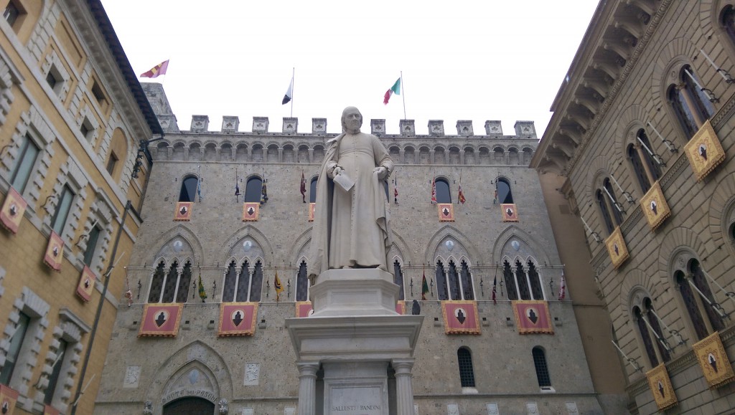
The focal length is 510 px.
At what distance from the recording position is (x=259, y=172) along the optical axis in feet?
77.4

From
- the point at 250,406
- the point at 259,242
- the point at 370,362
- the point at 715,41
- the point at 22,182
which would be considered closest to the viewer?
the point at 370,362

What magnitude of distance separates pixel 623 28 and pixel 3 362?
19.3 metres

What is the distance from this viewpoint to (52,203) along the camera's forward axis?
51.1 feet

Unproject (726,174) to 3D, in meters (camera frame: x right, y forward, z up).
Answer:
(7.99, 11.45, 0.74)

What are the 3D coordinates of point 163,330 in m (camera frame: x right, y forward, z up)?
(-7.63, 19.20, -4.59)

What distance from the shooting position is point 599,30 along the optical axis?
1563 centimetres

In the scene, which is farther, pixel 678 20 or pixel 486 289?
pixel 486 289

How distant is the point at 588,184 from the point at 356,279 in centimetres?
1395

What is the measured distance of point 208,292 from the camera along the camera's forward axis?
66.4ft

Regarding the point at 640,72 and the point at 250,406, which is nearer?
the point at 640,72

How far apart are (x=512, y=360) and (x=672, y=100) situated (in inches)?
418

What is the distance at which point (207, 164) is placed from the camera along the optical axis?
2369cm

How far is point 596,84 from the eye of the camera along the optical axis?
16688 mm

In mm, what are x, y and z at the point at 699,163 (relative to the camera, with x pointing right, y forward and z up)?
(7858, 12164, 1053)

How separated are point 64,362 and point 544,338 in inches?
666

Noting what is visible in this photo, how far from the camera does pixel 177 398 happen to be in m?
18.1

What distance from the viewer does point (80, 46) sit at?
1739 centimetres

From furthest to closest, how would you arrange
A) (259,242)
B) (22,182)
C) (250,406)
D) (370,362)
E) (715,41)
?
(259,242)
(250,406)
(22,182)
(715,41)
(370,362)

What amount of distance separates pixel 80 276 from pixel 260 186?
845cm

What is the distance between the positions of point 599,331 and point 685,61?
11.5m

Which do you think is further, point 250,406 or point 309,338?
point 250,406

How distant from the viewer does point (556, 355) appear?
19.5m
